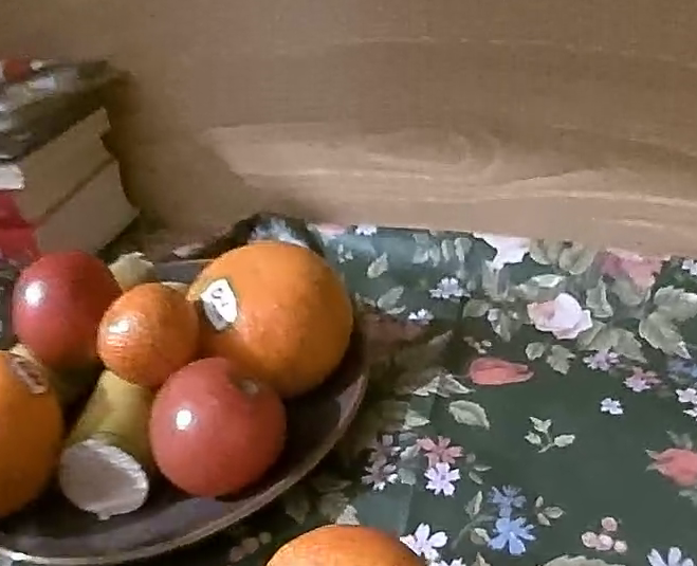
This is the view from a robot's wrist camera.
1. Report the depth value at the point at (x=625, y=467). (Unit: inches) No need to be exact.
9
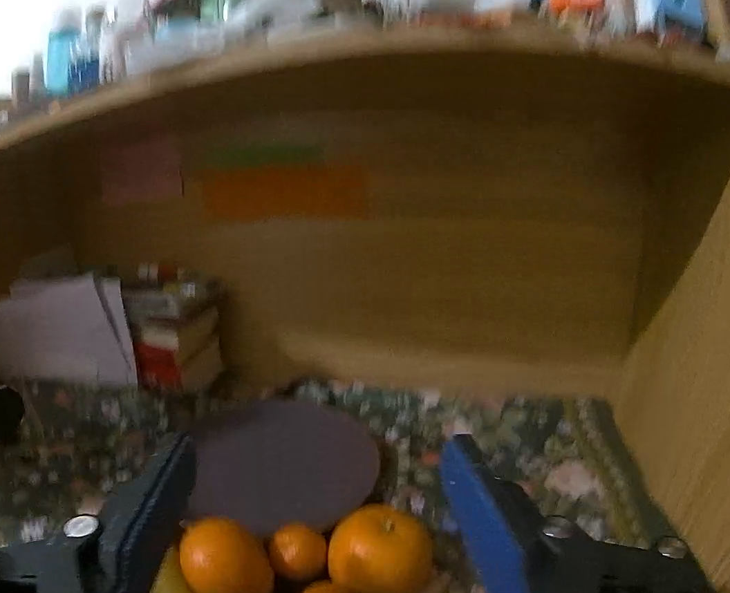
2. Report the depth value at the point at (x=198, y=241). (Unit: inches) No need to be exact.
20
